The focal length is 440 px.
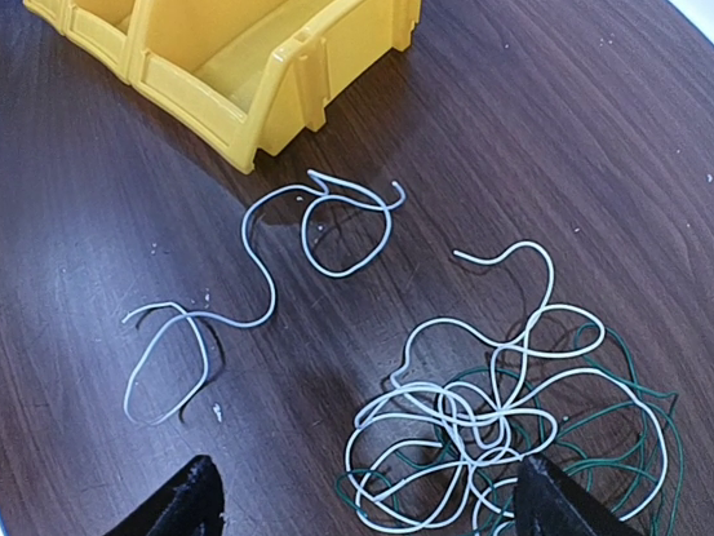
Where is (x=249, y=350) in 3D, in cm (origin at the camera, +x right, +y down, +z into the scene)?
(-5.5, 4.3, 21.8)

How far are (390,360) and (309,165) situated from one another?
0.120 meters

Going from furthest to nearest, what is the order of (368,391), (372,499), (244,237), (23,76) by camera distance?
(23,76) → (244,237) → (368,391) → (372,499)

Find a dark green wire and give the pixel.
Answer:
(643, 393)

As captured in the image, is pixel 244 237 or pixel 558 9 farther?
pixel 558 9

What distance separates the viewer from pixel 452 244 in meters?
0.233

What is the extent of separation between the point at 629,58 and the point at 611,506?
0.324 m

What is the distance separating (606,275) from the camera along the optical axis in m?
0.225

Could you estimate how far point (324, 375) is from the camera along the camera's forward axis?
214 mm

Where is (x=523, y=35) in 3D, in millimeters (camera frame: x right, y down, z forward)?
(127, -176, 285)

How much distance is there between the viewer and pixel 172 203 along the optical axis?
246 millimetres

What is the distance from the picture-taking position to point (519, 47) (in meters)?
0.280

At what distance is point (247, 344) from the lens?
0.219 meters

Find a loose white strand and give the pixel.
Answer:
(273,295)

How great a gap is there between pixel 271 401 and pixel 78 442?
121mm

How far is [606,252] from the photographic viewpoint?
0.751ft

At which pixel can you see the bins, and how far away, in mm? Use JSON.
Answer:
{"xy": [292, 87], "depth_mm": 205}

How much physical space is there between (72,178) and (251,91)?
0.457 ft

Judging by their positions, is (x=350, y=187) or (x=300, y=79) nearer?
(x=300, y=79)

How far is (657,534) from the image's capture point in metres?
0.176
